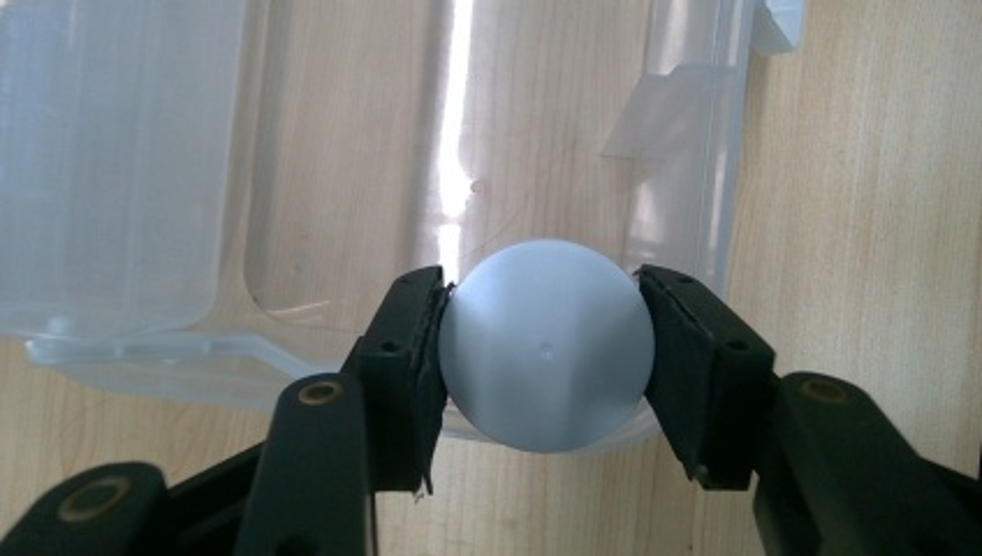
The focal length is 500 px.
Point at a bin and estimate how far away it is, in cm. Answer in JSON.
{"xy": [350, 151], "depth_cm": 23.4}
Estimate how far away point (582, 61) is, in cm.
22.5
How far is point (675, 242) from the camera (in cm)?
22.2
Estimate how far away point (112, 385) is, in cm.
24.4
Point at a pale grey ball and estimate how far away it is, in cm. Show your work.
Position in the image: (545, 357)
Endpoints: (438, 346), (654, 346)
Apparent span = 654 - 438 = 216 px
Actual span ≈ 3.8 cm
Distance from the camera = focal length * actual span / apparent span = 500 * 3.8 / 216 = 8.8 cm
